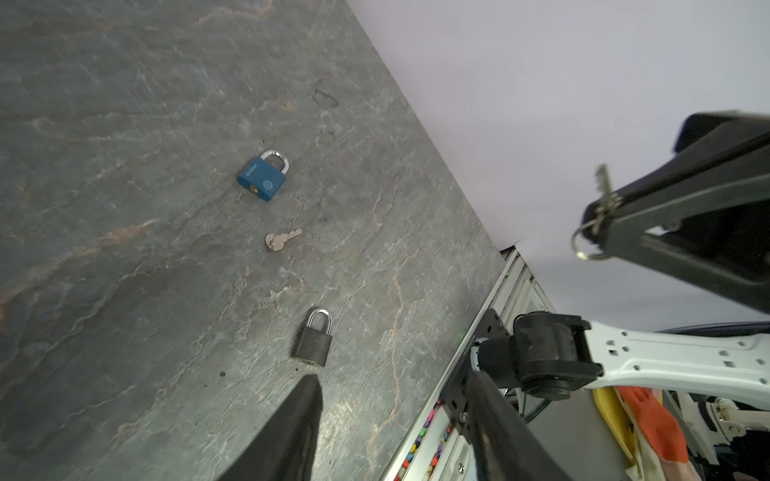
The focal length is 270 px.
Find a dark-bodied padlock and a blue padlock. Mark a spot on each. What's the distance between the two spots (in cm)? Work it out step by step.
Dark-bodied padlock: pixel (314, 344), depth ≈ 26.2 cm
Blue padlock: pixel (260, 177), depth ≈ 29.2 cm
Difference in the image plane ≈ 17.1 cm
Depth difference = 29.2 − 26.2 = 3.0 cm
Distance = √(difference in the image plane² + depth difference²) = √(17.1² + 3.0²) = 17.4 cm
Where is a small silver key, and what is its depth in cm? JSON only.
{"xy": [276, 239], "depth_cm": 28.9}
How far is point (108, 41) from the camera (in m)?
0.26
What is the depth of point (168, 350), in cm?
20.6
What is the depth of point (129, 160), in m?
0.24
